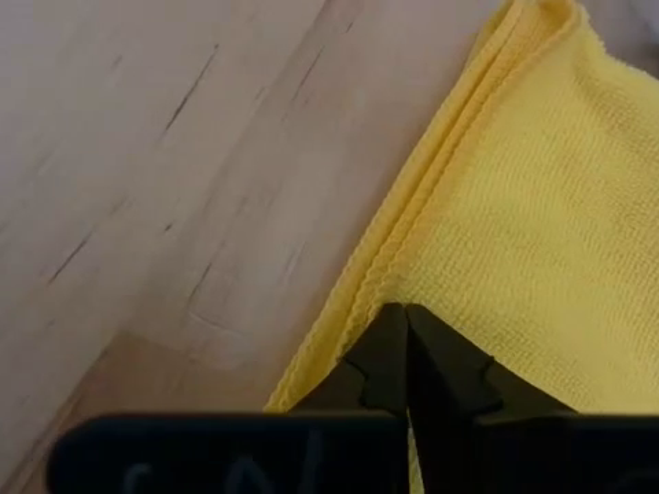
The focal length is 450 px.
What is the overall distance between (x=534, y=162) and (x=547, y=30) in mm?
44

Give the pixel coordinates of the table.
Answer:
(131, 180)

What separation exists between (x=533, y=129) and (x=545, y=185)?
1.7cm

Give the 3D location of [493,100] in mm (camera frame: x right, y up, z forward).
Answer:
(47, 42, 123)

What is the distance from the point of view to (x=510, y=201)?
0.117 meters

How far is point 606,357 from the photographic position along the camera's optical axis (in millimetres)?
114

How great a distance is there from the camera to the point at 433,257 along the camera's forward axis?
10.7 centimetres

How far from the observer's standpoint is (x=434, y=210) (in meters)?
0.110

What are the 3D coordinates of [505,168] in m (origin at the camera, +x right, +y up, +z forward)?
(0.049, 0.022, 0.119)

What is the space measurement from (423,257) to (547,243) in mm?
38

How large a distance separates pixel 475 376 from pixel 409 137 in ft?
0.230

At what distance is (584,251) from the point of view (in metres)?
0.120

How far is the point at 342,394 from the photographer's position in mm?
63

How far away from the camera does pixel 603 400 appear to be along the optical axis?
0.111 m

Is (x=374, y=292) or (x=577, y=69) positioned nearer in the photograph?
(x=374, y=292)

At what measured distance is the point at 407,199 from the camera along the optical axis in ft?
0.366
